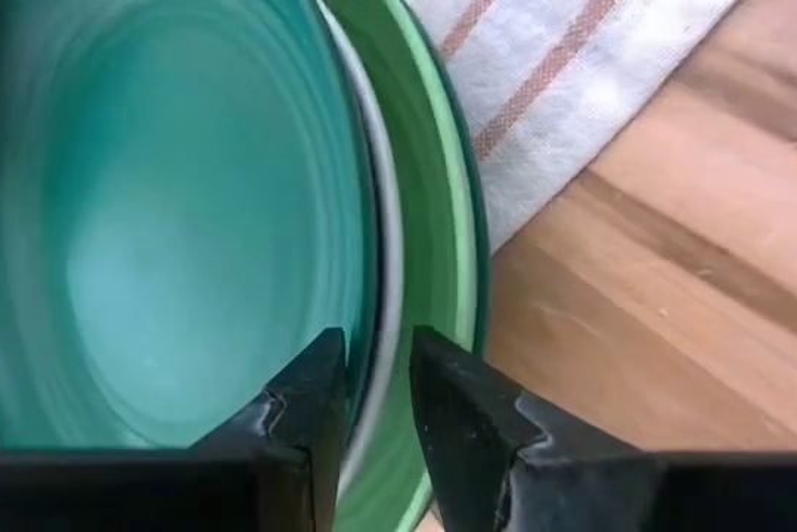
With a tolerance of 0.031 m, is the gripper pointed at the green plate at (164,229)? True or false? False.
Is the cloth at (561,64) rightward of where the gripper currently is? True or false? True.
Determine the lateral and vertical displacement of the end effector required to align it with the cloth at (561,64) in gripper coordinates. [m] 0.052 m right, then 0.061 m up.
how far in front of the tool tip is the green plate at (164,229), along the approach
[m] Roughly 0.076 m.
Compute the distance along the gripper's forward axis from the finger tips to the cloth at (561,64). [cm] 4.9 cm forward.
